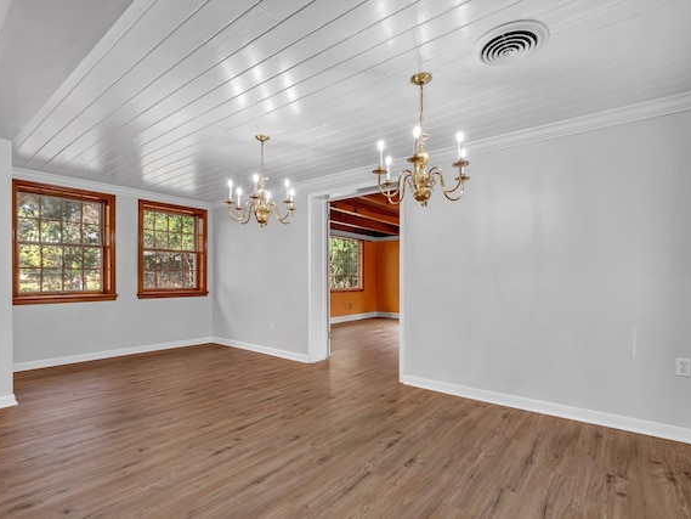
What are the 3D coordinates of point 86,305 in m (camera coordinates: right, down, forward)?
(-3.53, 0.63, 5.42)

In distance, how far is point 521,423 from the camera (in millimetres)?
3123

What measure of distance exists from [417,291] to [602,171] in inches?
77.3

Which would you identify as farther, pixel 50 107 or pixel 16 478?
pixel 50 107

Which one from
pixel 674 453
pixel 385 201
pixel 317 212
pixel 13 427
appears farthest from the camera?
pixel 385 201

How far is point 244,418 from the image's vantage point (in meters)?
3.30

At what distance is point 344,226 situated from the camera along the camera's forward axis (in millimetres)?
9214

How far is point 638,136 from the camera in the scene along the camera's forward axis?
2918 mm

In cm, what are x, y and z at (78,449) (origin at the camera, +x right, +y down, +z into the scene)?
(-186, 132, 277)

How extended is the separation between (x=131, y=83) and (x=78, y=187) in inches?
142

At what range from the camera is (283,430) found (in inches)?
120

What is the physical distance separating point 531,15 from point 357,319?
8.66m

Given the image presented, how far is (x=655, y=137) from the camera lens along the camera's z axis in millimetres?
2851

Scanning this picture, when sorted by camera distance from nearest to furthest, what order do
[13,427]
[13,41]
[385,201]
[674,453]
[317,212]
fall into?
[13,41] → [674,453] → [13,427] → [317,212] → [385,201]

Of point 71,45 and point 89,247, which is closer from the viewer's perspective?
point 71,45

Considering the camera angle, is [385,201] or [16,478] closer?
[16,478]

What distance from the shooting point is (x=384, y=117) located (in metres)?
3.05

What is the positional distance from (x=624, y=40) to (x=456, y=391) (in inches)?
121

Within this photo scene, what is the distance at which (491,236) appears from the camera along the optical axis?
3.63m

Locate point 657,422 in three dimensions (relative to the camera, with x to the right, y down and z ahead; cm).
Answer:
(231, 120, 283)

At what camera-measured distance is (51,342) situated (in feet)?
16.8

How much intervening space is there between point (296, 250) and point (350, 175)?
1363 millimetres

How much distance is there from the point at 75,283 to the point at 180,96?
402cm
